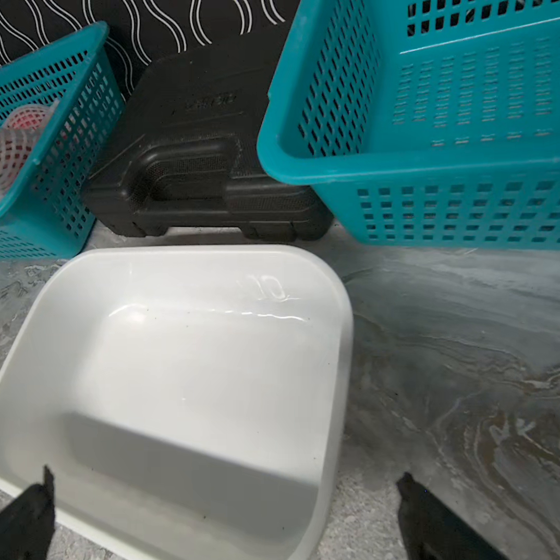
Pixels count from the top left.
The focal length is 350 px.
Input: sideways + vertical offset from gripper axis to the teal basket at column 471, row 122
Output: right by 0.178 m, up by 0.085 m
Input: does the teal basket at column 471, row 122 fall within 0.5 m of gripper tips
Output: yep
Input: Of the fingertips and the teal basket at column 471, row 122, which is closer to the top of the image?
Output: the teal basket at column 471, row 122
